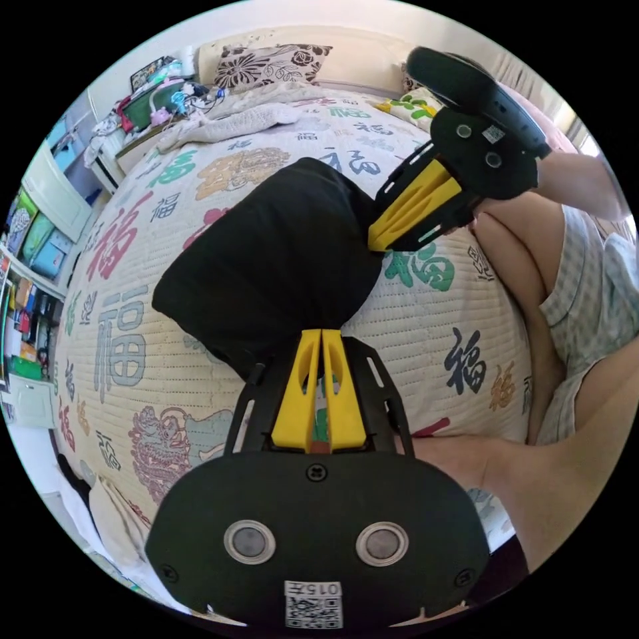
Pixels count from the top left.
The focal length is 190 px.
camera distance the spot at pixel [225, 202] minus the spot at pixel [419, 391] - 0.042 meters
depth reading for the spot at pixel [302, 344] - 0.109 meters
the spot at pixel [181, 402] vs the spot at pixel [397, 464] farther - the spot at pixel [181, 402]
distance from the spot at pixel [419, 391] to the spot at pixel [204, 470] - 0.196 meters
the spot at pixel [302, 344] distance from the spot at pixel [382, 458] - 0.075 meters
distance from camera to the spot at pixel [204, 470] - 0.042 meters
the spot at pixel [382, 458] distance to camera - 0.048 meters
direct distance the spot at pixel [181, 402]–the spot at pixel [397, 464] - 0.204 meters
